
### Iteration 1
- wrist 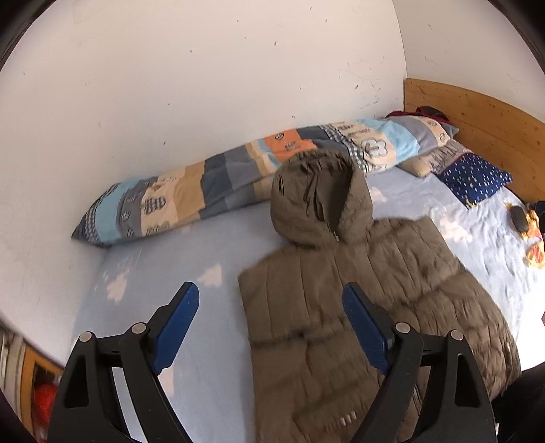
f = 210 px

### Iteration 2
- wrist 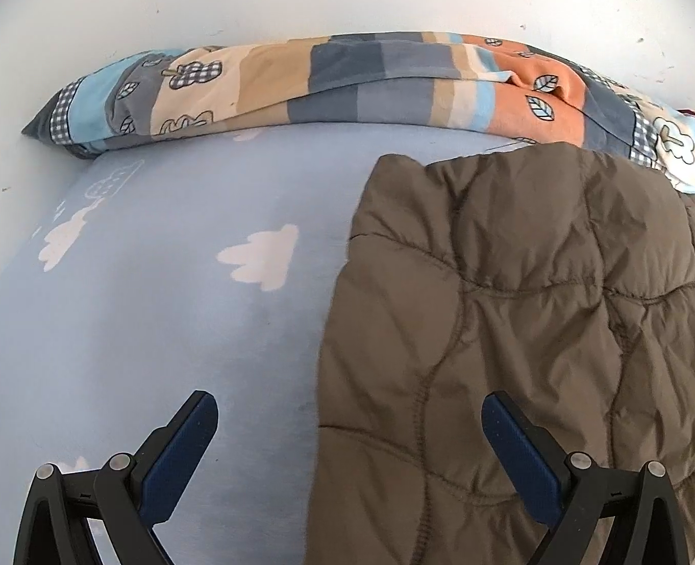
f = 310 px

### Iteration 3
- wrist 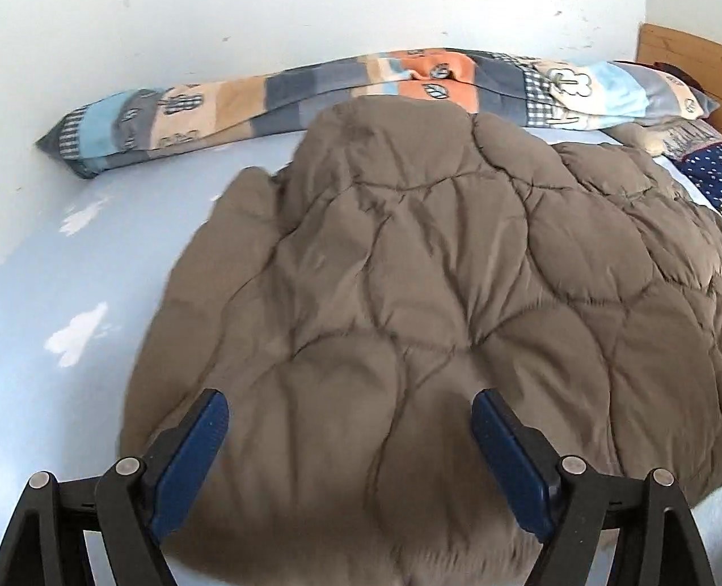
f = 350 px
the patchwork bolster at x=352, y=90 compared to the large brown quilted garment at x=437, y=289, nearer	the large brown quilted garment
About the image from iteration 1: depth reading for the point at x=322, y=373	0.272 m
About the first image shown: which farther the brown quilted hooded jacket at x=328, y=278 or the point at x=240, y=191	the point at x=240, y=191
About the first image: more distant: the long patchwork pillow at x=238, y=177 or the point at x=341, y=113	the point at x=341, y=113
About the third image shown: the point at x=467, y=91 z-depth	0.592 m
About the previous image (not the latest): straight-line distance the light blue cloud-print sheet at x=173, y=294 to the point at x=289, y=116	0.318 m
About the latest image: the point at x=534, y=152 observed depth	0.200 m
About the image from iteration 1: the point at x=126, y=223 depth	0.638 m
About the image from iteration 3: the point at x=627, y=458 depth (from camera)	0.088 m
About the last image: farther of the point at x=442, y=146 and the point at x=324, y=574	the point at x=442, y=146
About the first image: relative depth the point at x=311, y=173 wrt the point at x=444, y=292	0.291 m
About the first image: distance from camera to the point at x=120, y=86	0.658 m
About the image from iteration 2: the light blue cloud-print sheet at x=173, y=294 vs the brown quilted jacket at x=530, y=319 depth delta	0.125 m
